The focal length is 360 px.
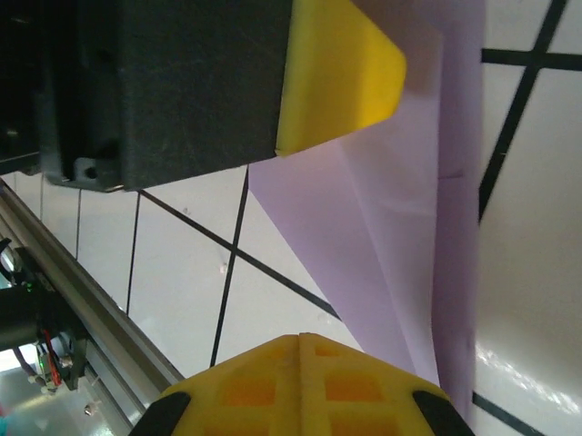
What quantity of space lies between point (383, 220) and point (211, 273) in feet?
0.352

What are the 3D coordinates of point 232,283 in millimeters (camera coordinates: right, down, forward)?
(-30, 32, 187)

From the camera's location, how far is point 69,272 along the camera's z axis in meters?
0.349

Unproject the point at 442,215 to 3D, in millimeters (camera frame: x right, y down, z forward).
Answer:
(49, -2, 115)

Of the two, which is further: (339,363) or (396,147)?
(396,147)

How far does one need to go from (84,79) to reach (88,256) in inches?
10.79

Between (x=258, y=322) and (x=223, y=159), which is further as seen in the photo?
(x=258, y=322)

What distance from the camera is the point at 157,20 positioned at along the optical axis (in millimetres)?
61

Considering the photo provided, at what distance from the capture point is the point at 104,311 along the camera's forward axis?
30.0 centimetres

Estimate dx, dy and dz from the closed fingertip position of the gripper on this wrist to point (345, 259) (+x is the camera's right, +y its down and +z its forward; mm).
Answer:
(19, -20, 48)

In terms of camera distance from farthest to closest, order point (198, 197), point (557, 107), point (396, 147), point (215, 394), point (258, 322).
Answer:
1. point (198, 197)
2. point (258, 322)
3. point (396, 147)
4. point (557, 107)
5. point (215, 394)

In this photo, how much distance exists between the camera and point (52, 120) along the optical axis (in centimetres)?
7.7

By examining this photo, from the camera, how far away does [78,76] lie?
0.254 ft

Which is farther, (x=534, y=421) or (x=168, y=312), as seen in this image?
(x=168, y=312)

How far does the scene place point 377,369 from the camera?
7.0cm

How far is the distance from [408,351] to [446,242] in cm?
4.2

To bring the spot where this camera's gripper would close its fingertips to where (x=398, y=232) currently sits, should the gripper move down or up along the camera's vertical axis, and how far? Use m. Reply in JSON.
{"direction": "up", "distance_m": 0.031}

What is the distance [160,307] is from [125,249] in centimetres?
5.6

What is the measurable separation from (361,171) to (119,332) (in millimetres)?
247

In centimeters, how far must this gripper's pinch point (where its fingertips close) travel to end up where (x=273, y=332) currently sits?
8.0

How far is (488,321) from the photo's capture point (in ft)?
0.359

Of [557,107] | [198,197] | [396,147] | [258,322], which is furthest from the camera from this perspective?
[198,197]

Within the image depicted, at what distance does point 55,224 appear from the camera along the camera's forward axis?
14.10 inches

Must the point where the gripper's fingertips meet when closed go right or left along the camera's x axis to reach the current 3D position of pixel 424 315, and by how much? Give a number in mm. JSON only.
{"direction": "right", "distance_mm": 44}

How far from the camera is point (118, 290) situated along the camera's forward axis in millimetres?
276

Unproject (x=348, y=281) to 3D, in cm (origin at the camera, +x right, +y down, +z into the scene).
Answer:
(2.3, 2.3, 14.1)

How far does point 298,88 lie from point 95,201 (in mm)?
271
